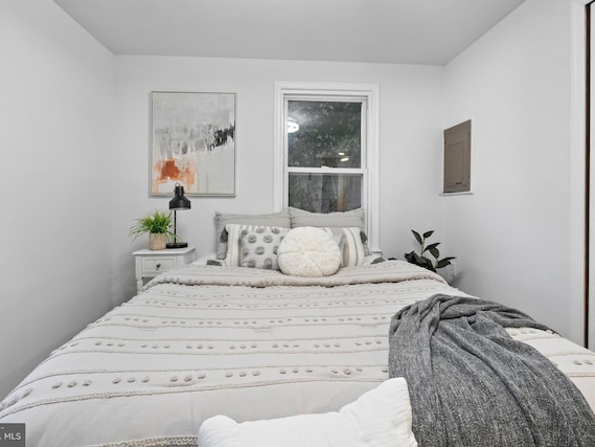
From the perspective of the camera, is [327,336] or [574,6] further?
[574,6]

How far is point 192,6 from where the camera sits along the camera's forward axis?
2.31m

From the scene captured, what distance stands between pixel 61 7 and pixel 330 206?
2.58 metres

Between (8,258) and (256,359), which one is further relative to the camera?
(8,258)

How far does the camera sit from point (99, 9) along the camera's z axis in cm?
234

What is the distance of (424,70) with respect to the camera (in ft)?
10.9

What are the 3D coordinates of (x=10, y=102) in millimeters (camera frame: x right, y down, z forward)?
(-1613, -683, 1870)

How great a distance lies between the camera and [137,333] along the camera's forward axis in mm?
1091

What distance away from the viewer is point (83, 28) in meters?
2.57

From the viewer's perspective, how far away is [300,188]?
330 cm

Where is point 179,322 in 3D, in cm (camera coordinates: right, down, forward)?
(-42, 35, 120)

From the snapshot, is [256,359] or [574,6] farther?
[574,6]

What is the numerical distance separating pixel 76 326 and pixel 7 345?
0.65 metres

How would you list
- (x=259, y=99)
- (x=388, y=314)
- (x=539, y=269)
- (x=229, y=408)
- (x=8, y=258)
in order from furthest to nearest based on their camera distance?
(x=259, y=99), (x=539, y=269), (x=8, y=258), (x=388, y=314), (x=229, y=408)

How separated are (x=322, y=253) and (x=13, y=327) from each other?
6.04 ft

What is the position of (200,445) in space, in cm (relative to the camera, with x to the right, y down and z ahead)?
(-19, 43, 65)

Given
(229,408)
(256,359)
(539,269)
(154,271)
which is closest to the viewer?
(229,408)

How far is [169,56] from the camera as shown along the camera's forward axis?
3.04 metres

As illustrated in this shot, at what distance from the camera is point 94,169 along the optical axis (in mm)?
2754

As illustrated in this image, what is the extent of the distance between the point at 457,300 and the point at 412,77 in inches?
103

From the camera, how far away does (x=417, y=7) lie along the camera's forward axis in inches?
93.9

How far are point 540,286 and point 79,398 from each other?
2.53 metres

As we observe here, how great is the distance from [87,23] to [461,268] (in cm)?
364
